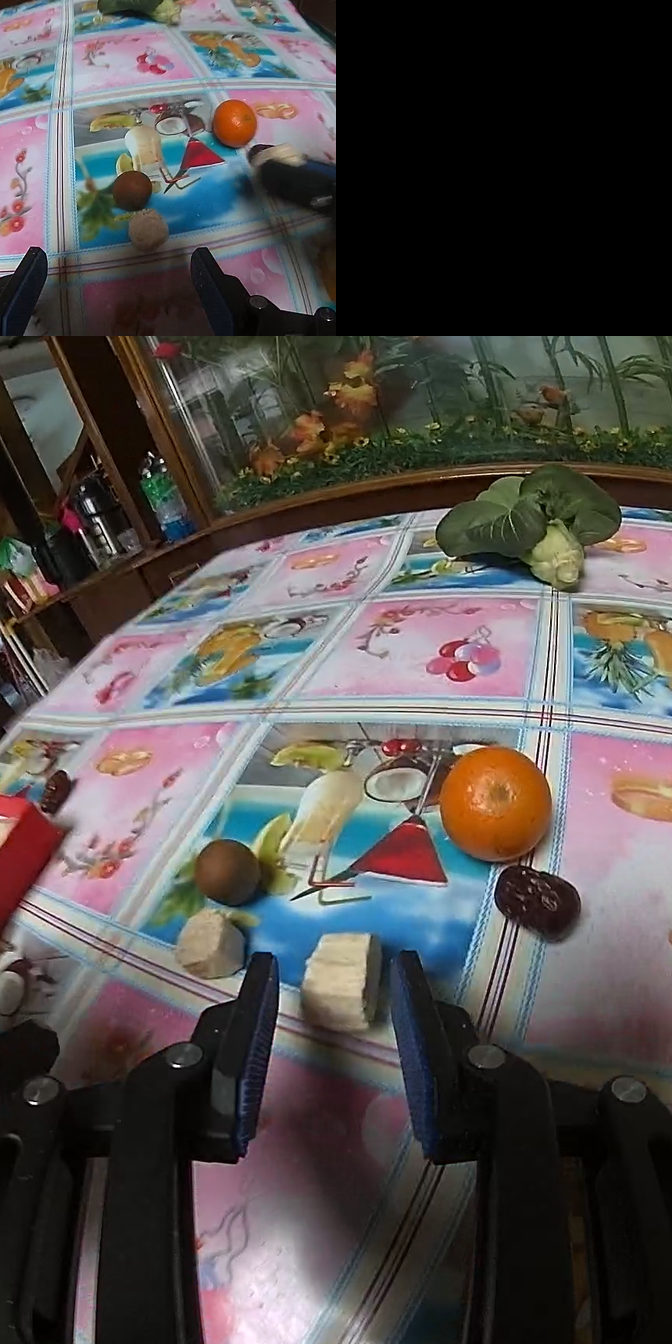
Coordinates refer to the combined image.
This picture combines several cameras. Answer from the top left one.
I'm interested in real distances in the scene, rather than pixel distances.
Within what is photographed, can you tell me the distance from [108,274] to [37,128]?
0.139 meters

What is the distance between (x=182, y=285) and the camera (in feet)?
0.446

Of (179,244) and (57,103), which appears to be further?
(57,103)

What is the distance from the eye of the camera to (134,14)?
1.201 ft

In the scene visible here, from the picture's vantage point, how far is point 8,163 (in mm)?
175

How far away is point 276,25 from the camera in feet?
1.297

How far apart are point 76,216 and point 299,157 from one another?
14.0 cm

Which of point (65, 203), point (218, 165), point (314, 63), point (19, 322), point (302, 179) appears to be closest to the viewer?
point (19, 322)

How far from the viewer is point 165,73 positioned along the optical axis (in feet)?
0.835

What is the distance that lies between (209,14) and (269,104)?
0.247m

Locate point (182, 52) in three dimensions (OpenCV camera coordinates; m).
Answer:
(0.023, -0.138, 0.287)

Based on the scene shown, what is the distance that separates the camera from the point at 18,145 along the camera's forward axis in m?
0.187

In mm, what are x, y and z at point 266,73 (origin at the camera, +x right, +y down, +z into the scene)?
(121, -111, 276)

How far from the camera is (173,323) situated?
12.2 centimetres

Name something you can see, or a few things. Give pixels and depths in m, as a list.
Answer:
- chunk (284,153): 0.129 m
- brown round fruit (132,190): 0.147 m

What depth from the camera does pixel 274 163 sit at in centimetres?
12.1

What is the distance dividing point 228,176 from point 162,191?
5.0 centimetres

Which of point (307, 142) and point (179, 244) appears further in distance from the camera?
point (307, 142)
